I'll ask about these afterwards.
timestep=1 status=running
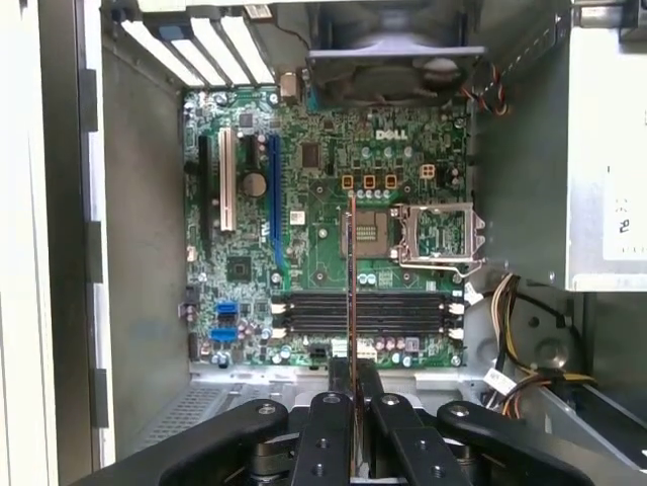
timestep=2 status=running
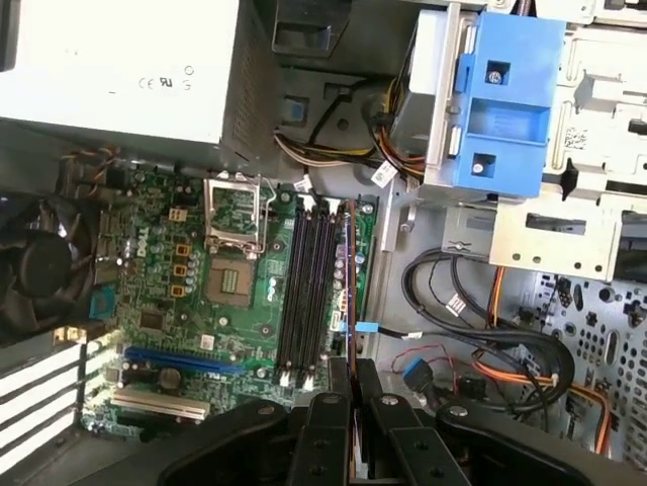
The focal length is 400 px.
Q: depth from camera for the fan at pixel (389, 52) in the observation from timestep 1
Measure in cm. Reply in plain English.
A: The camera is 19.9cm from the fan at pixel (389, 52) in the observation from timestep 1.
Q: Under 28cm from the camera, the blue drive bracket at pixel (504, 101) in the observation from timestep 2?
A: Yes.
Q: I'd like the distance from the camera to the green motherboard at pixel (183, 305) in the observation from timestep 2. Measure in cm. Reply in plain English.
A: Its depth is about 36.0cm.
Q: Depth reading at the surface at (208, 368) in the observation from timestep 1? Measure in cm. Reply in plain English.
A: 36.9cm, roughly.
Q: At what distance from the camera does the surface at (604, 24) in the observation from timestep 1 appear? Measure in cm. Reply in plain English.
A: Depth: 19.2cm.
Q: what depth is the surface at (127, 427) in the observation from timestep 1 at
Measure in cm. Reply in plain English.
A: Approximately 26.6cm.
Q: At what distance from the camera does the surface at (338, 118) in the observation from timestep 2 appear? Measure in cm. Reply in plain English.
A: Roughly 35.3cm.
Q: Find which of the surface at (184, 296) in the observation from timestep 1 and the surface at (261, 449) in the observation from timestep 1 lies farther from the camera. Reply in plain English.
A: The surface at (184, 296) in the observation from timestep 1 is the more distant one.
